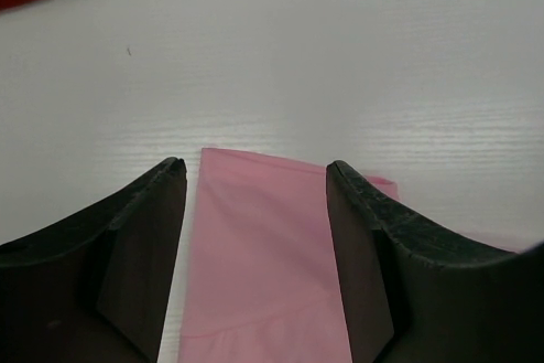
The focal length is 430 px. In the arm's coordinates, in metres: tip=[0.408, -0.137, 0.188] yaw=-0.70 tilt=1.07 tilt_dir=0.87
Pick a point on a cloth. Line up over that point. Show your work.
Cloth: at (263, 311)
Going straight down, the gripper lands at: (266, 183)
Gap right in the image ≈ -0.003 m
Gap up in the image ≈ -0.088 m
Image right, in the arm's axes = (cos(yaw), sin(yaw)) = (cos(-0.70), sin(-0.70)) = (0.765, -0.644)
Image up, in the arm's axes = (-sin(yaw), cos(yaw)) = (0.644, 0.765)
Move = gap right × image right + gap up × image up = -0.003 × (0.765, -0.644) + (-0.088) × (0.644, 0.765) = (-0.059, -0.065) m
Target = tip + move = (0.408, -0.137) + (-0.059, -0.065) = (0.349, -0.202) m
Distance to move = √((-0.059)² + (-0.065)²) = 0.088 m
Lined up to begin with (within 0.02 m)? 0.088 ≥ 0.02, so no
